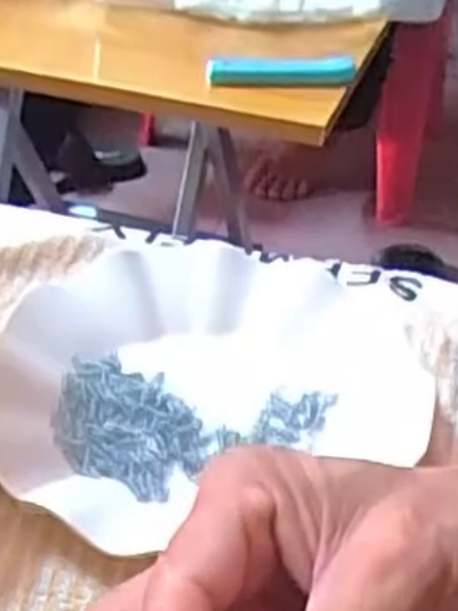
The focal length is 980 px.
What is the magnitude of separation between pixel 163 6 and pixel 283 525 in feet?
1.94

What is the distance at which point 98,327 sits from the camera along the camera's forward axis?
1.471 feet

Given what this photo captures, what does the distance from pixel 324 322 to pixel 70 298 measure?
0.385ft

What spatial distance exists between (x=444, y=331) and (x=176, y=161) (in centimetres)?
108.6

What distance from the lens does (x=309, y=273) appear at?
477 millimetres

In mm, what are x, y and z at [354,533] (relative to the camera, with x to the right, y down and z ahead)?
(33, 59, 252)

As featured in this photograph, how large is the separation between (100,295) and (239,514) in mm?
219

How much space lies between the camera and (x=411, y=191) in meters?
1.50

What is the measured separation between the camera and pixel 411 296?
49.5cm

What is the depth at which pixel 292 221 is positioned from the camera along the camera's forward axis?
1520 mm

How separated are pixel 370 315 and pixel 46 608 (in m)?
0.21

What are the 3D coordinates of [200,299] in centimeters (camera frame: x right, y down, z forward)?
(-1.4, -0.2, 46.5)

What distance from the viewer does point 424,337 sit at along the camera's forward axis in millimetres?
461

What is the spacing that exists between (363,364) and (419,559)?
201 mm

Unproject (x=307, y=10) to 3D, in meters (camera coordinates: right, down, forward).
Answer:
(0.057, -0.218, 0.769)

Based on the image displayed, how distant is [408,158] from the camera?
1454 mm

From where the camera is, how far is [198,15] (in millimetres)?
753

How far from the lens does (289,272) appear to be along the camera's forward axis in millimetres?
478
